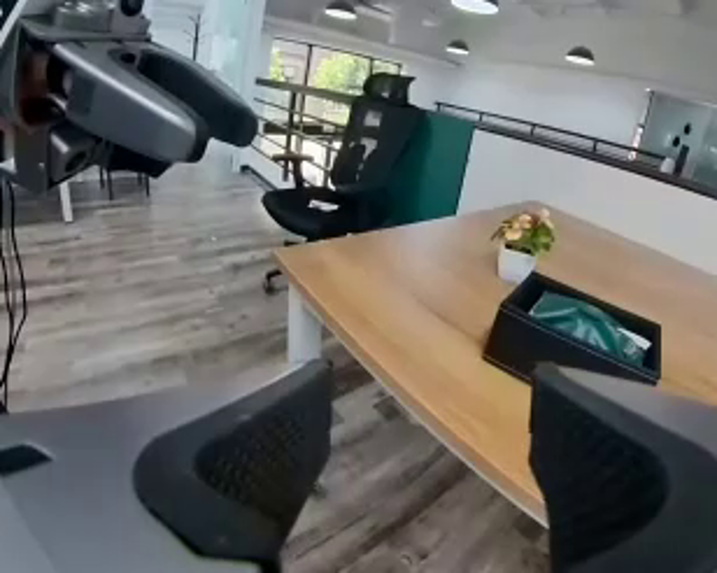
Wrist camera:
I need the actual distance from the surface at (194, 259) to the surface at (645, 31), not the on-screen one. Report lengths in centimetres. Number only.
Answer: 690
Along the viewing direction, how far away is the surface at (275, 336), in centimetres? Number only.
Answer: 165
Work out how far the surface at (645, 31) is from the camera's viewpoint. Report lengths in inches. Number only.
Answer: 136
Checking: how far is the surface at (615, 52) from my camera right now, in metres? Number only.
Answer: 3.99
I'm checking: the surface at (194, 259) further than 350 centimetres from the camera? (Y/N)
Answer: N
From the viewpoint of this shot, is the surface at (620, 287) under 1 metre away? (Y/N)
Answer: Y
